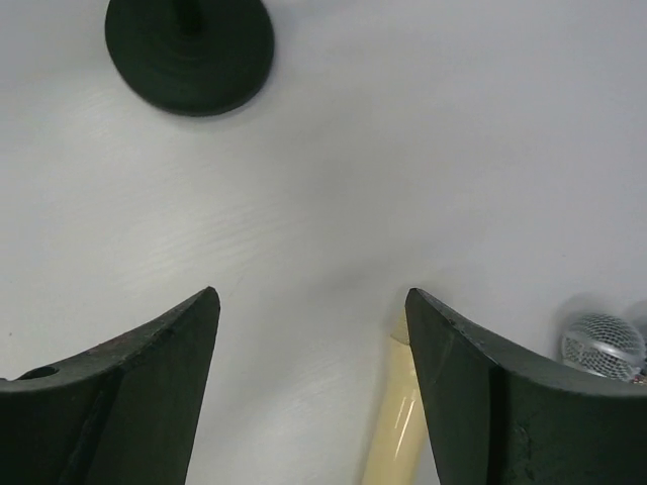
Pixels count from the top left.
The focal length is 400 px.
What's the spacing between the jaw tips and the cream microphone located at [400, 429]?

That's about 0.192 meters.

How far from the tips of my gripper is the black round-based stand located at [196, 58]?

About 0.215 meters.

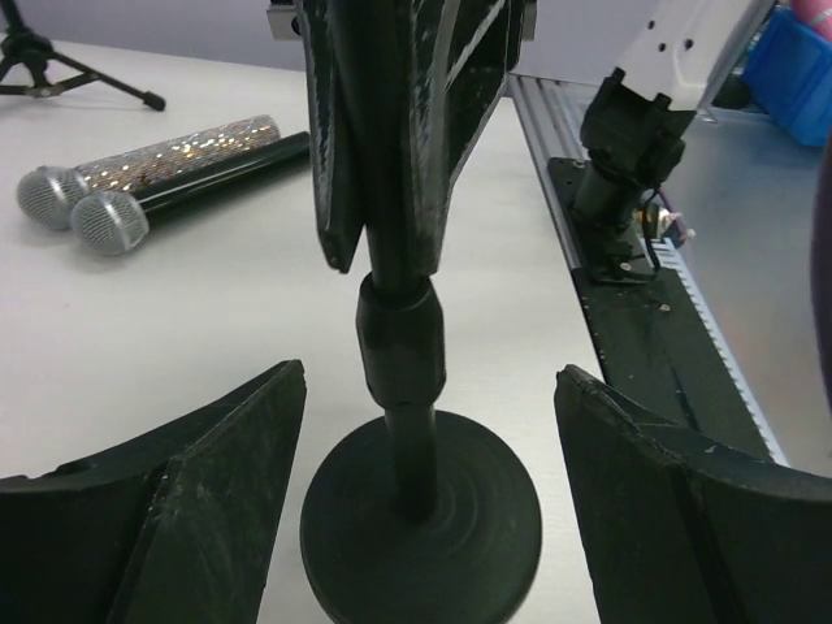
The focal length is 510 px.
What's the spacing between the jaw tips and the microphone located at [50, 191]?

That's about 0.399 meters.

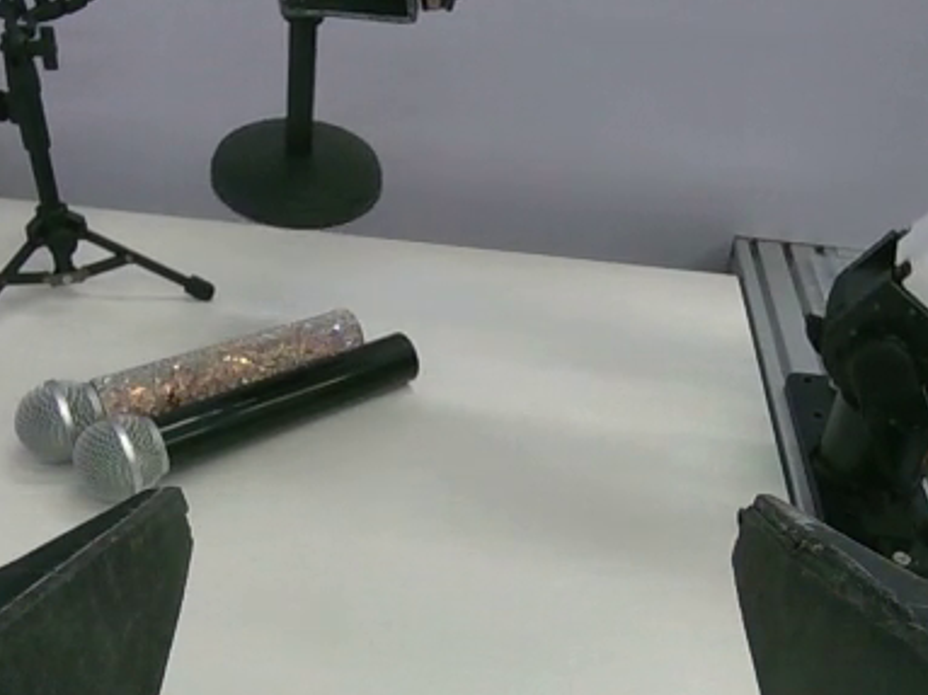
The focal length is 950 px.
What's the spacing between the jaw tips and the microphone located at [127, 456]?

That's about 0.428 meters.

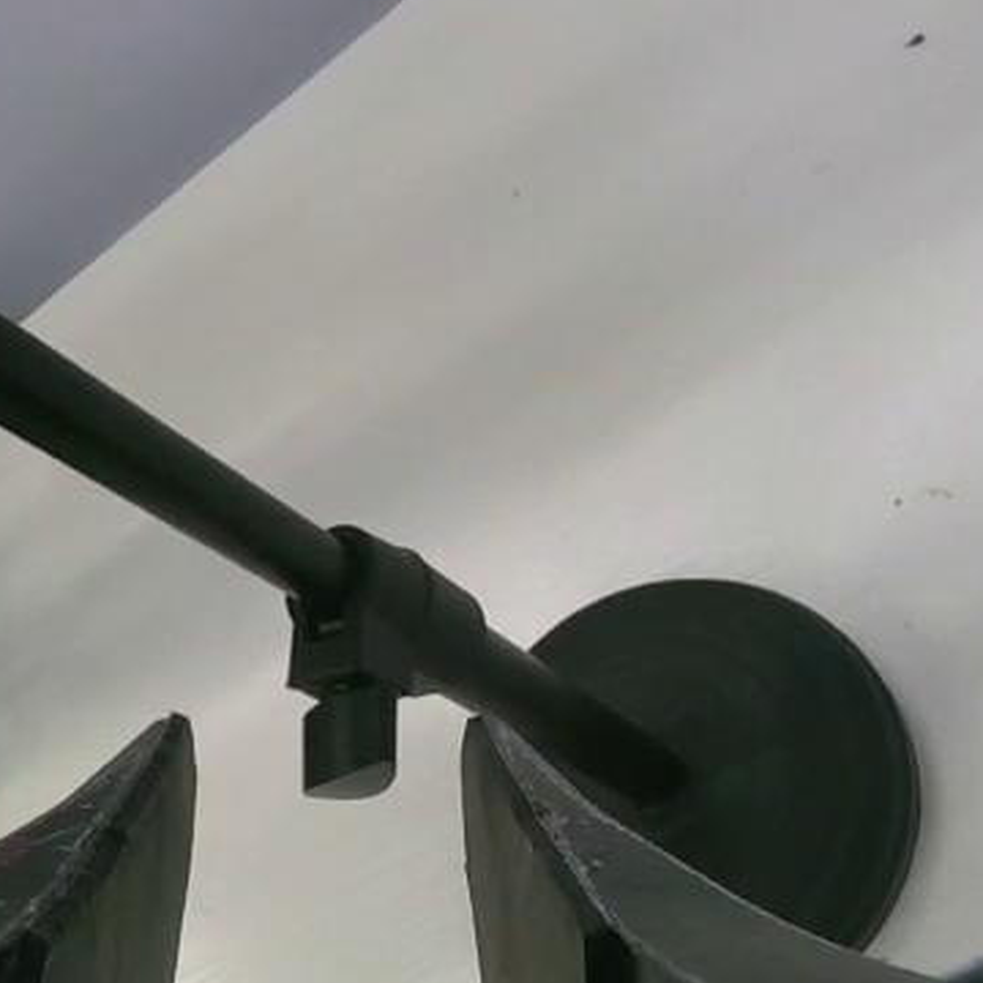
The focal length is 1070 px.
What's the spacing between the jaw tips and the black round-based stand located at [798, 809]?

That's about 0.149 meters.

